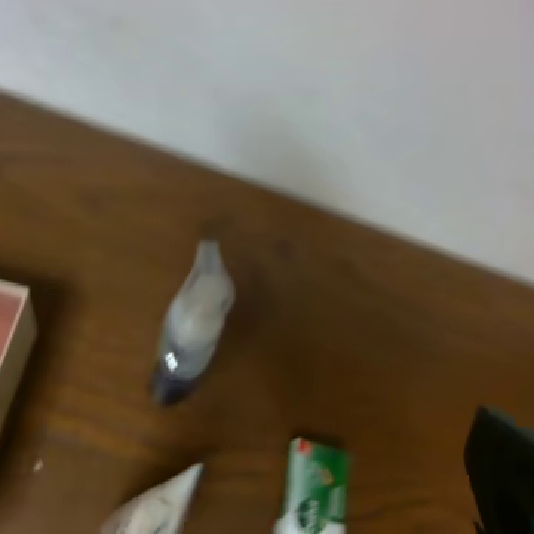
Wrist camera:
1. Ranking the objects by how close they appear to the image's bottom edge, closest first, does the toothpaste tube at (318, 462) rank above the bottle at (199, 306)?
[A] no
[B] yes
B
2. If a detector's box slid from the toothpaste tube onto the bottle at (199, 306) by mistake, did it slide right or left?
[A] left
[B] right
A
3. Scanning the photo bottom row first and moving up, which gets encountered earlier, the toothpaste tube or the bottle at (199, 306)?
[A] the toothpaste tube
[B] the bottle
A
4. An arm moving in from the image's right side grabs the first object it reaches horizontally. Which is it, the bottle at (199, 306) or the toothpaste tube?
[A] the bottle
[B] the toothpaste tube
B
